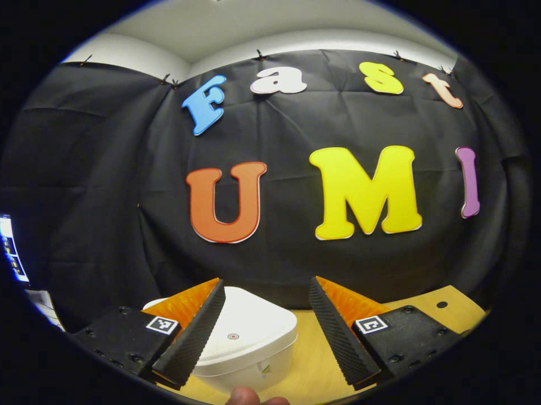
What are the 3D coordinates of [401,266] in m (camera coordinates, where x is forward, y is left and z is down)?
(0.419, -0.410, 0.223)

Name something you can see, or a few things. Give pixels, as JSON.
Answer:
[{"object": "white desktop bin", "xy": [244, 349]}, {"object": "lit monitor", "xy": [9, 247]}]

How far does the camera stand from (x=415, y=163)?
0.418 meters

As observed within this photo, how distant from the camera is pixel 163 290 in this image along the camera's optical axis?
2.074 ft

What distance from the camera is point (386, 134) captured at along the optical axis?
457 millimetres

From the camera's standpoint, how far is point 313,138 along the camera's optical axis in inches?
20.84

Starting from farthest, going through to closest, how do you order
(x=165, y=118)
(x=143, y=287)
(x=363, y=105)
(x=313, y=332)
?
(x=165, y=118) → (x=143, y=287) → (x=363, y=105) → (x=313, y=332)

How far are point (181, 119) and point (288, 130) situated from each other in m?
0.534

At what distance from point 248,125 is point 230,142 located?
99mm

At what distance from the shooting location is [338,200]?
49.1 centimetres

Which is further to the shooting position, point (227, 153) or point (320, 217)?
point (227, 153)

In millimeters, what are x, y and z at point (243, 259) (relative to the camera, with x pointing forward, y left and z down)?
(564, 89, 215)

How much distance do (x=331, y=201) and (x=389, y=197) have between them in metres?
0.181

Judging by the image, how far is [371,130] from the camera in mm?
476

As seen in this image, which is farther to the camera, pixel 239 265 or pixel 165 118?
pixel 165 118

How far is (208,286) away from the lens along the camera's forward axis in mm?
123

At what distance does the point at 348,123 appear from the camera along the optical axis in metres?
0.501

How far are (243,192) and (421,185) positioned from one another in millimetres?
579
